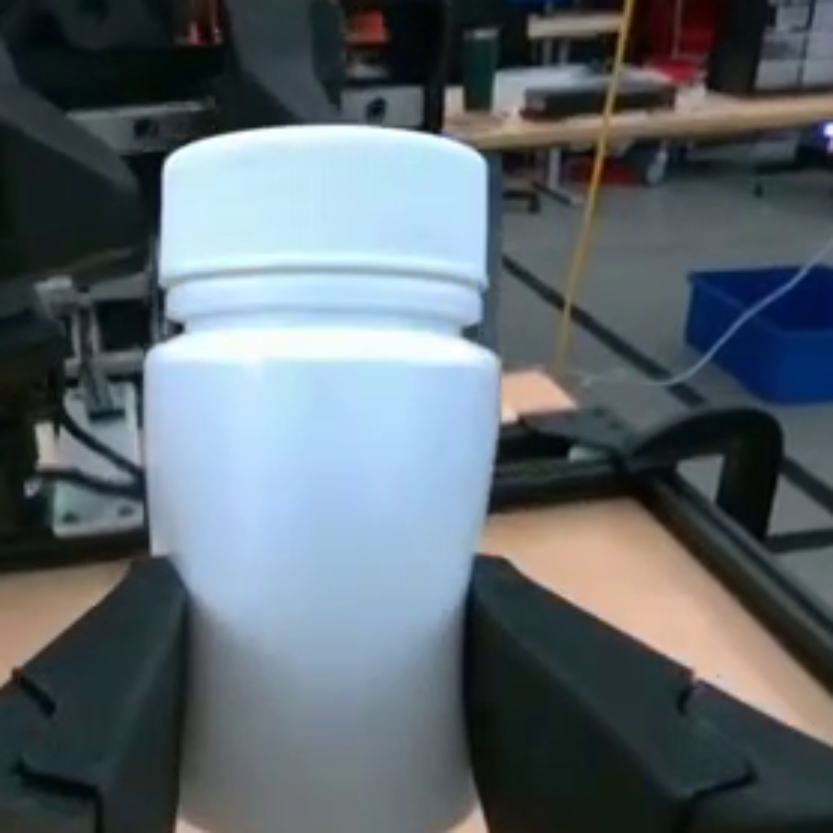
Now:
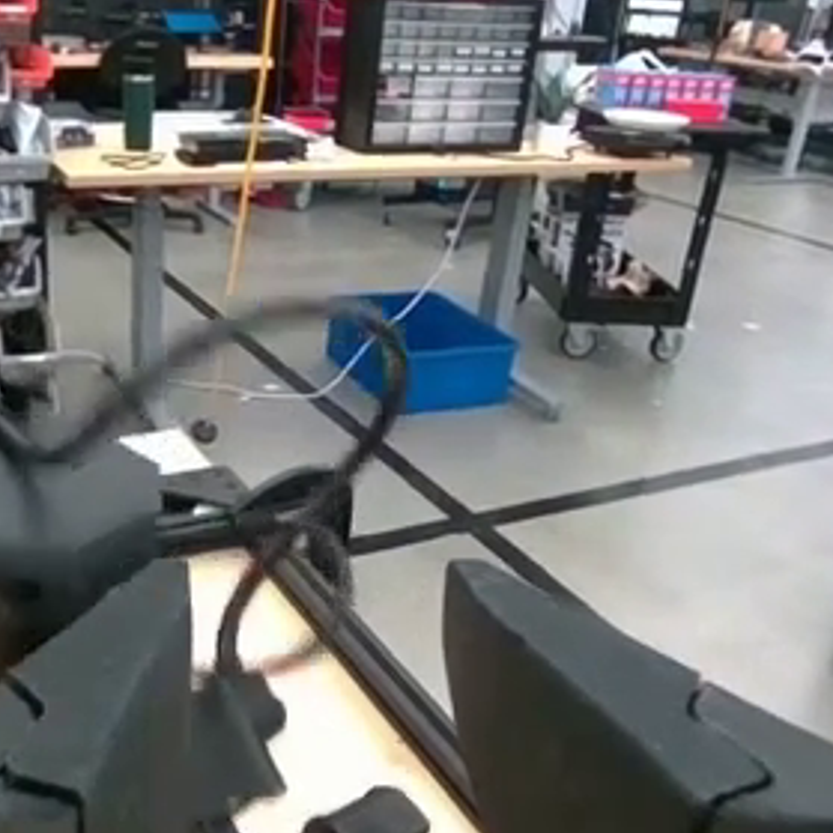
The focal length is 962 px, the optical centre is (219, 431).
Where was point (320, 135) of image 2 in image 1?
[691, 84]
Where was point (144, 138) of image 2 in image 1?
[485, 98]
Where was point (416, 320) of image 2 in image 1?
[802, 296]
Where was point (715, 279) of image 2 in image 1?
out of view
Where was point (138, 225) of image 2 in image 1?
hidden
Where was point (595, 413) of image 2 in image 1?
out of view
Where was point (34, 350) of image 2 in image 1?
hidden
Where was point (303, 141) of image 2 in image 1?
[670, 90]
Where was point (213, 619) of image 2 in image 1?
[600, 581]
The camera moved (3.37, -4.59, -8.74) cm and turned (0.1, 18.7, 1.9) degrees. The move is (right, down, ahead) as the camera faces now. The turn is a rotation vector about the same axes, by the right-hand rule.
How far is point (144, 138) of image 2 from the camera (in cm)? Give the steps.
Same point in image 1: (485, 98)
Lens distortion: small
With the camera's turn undone = (485, 98) rotated by (-0.1, -18.7, -1.9) degrees = (154, 108)
Parallax in y = 108 - 138 = -30 px
Pixels from centre = 108 - 431 = -323 px
Depth = (focal length * move down - pixels from centre * move ahead) / parallax = (962 * (-4.59) - (-323) * (-8.74)) / (-30) = (-4415.58 - 2823.02) / (-30) = -7238.6 / (-30) = 241.3 cm
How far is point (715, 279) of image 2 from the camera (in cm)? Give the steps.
Same point in image 1: out of view, so can't triangulate
Depth by eye ~ 424.9 cm
